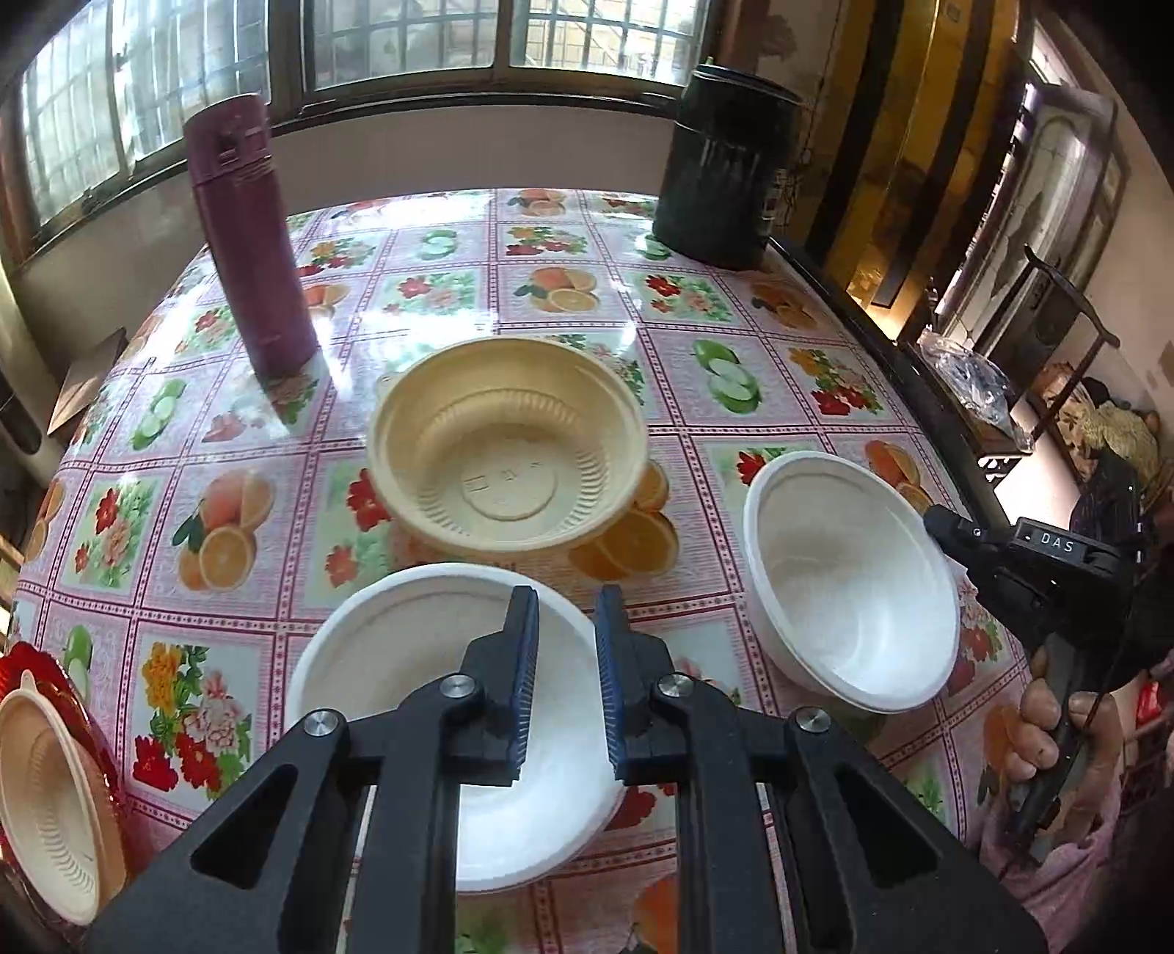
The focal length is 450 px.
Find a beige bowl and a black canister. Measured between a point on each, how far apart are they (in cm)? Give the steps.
Beige bowl: at (507, 456), depth ≈ 27.1 cm
Black canister: at (727, 169), depth ≈ 38.3 cm
Offset in the image plane ≈ 38.6 cm
Depth offset = 38.3 − 27.1 = 11.2 cm
Straight-line distance = √(offset in the image plane² + depth offset²) = √(38.6² + 11.2²) = 40.2 cm
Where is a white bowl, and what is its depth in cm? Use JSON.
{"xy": [412, 661], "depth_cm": 18.3}
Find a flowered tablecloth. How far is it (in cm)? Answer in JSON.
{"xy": [221, 514], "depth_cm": 22.9}
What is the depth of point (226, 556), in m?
0.213
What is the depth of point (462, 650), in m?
0.189
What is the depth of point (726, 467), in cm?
28.5
